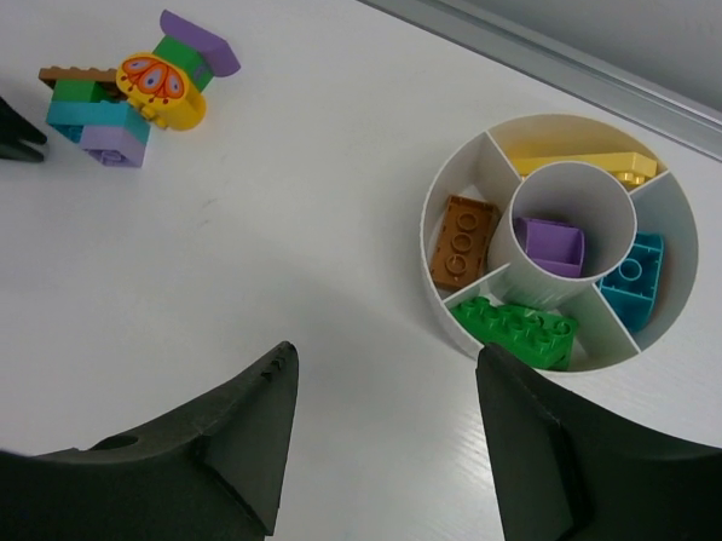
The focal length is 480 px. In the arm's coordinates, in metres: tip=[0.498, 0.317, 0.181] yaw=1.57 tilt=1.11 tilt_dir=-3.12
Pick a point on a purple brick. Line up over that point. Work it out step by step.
Purple brick: pixel (111, 144)
Going straight down, the gripper lands at: (404, 387)
Offset right in the image: about -0.214 m
Offset up in the image: about 0.178 m
Image right, in the arm's axes = (cos(yaw), sin(yaw)) = (cos(1.57), sin(1.57)) = (0.001, 1.000)
Image up, in the arm's axes = (-sin(yaw), cos(yaw)) = (-1.000, 0.001)
Move = offset right * image right + offset up * image up = -0.214 * (0.001, 1.000) + 0.178 * (-1.000, 0.001) = (-0.178, -0.214) m
Target = tip + move = (0.498, 0.317) + (-0.178, -0.214) = (0.320, 0.103) m
Distance to move = sqrt((-0.178)^2 + (-0.214)^2) = 0.278 m
Lined up before the move (within 0.02 m)? 0.278 >= 0.02, so no
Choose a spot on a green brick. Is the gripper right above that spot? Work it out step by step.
Green brick: pixel (171, 50)
Going straight down, the gripper lands at: (404, 387)
Offset right in the image: about -0.175 m
Offset up in the image: about 0.254 m
Image right, in the arm's axes = (cos(yaw), sin(yaw)) = (cos(1.57), sin(1.57)) = (0.001, 1.000)
Image up, in the arm's axes = (-sin(yaw), cos(yaw)) = (-1.000, 0.001)
Move = offset right * image right + offset up * image up = -0.175 * (0.001, 1.000) + 0.254 * (-1.000, 0.001) = (-0.254, -0.175) m
Target = tip + move = (0.498, 0.317) + (-0.254, -0.175) = (0.244, 0.142) m
Distance to move = sqrt((-0.254)^2 + (-0.175)^2) = 0.308 m
Lined up (within 0.02 m)? 0.308 >= 0.02, so no
